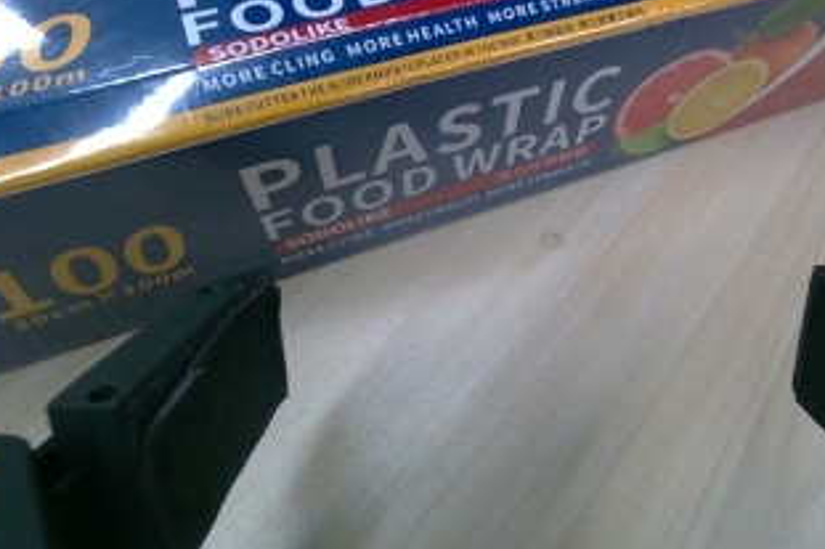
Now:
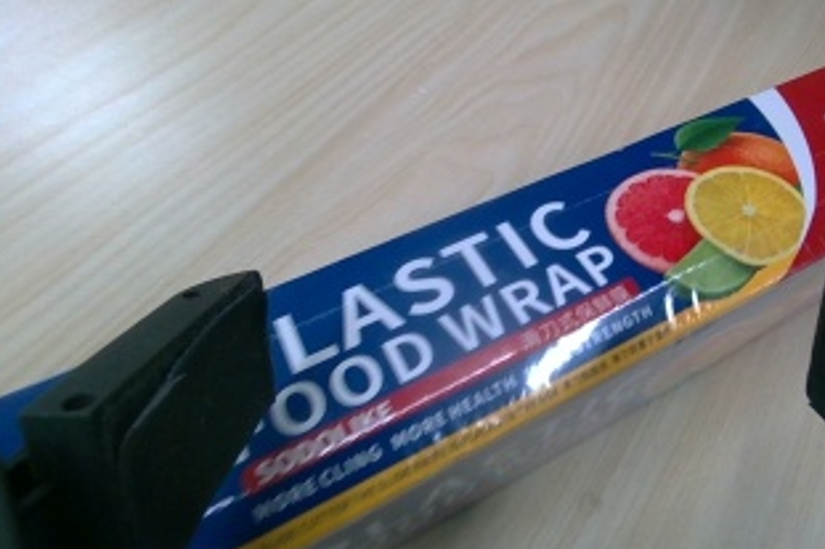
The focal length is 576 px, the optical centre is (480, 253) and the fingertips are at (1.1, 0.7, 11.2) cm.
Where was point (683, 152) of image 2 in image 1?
out of view
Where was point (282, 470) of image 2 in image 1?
[234, 53]
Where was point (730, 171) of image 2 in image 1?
out of view
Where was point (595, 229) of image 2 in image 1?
out of view
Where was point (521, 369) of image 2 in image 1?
[484, 13]
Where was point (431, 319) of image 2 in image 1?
out of view
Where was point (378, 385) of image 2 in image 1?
[338, 6]
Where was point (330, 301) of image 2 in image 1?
out of view
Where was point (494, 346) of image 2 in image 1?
out of view
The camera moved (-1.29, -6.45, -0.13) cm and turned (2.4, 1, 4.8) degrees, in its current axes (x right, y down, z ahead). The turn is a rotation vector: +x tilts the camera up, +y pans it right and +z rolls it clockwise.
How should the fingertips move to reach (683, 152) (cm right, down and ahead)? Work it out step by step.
Same point in image 1: out of view, so can't triangulate
Depth by eye ~ 14.7 cm
Right of the camera = (x - centre x) * depth / focal length = (683 - 480) * 14.7 / 576 = 5.2 cm
Down from the camera = (y - centre y) * depth / focal length = (152 - 253) * 14.7 / 576 = -2.6 cm
From the fingertips = (right, down, depth) - fingertips = (5.2, -2.6, 14.7) - (1.1, 0.7, 11.2) = (4.1, -3.3, 3.5) cm
If I closed now, would that point be between the fingertips? no
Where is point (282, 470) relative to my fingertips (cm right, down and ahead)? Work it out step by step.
Same point in image 1: (234, 53)
Lens distortion: small
Without the rotation = (234, 53) rotated by (-2.4, -1, -4.8) degrees = (210, 100)
Parallax in y = 100 - 470 = -370 px
Pixels from centre = 100 - 253 = -153 px
Depth = (focal length * move down - pixels from centre * move ahead) / parallax = (576 * (-6.45) - (-153) * (-0.13)) / (-370) = (-3715.2 - 19.89) / (-370) = -3735.09 / (-370) = 10.1 cm
Right of the camera = (x - centre x) * depth / focal length = (282 - 480) * 10.1 / 576 = -3.5 cm
Down from the camera = (y - centre y) * depth / focal length = (470 - 253) * 10.1 / 576 = 3.8 cm
From the fingertips = (right, down, depth) - fingertips = (-3.5, 3.8, 10.1) - (1.1, 0.7, 11.2) = (-4.6, 3.1, -1.1) cm
If I closed now, would that point be between the fingertips? no
